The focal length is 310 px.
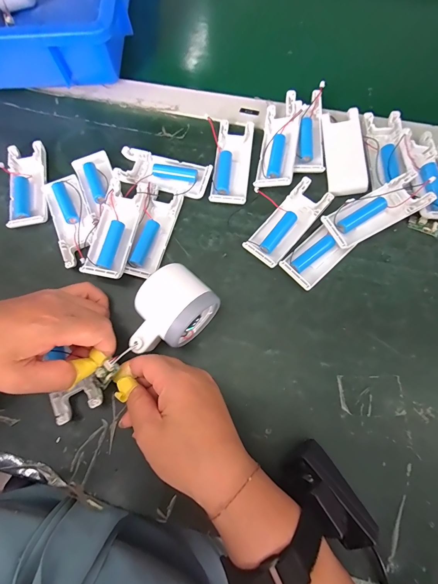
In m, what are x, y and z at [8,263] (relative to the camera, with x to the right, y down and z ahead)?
(-0.219, -0.029, 0.320)

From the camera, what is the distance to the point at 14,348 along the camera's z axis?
0.219 metres

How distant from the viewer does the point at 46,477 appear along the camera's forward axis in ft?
0.858

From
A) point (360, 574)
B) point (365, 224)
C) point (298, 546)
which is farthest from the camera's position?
point (365, 224)

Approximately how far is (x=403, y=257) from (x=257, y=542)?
279 mm

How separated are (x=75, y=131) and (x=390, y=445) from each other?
468 mm

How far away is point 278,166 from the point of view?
1.069 feet

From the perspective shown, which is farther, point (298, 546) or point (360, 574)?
point (360, 574)

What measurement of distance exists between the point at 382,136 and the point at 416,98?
1.947 feet

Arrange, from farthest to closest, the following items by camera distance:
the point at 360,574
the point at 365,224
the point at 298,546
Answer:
the point at 365,224 → the point at 360,574 → the point at 298,546

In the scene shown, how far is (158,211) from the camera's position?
1.096 ft

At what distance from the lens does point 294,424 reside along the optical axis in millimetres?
271

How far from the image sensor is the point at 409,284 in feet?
0.996

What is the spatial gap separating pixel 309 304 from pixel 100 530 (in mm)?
265

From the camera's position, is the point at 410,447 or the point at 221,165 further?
the point at 221,165

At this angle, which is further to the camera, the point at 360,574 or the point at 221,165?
the point at 221,165

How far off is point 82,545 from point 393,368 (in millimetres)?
295

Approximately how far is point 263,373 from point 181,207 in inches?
7.66

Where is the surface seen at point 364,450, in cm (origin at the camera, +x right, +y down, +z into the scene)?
(12.3, 13.5, 26.1)

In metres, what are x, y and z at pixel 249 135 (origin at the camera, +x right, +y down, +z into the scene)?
(0.035, -0.179, 0.352)

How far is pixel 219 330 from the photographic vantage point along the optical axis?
29.8 centimetres

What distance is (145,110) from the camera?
0.370 metres

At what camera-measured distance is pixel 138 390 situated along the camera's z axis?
252 millimetres
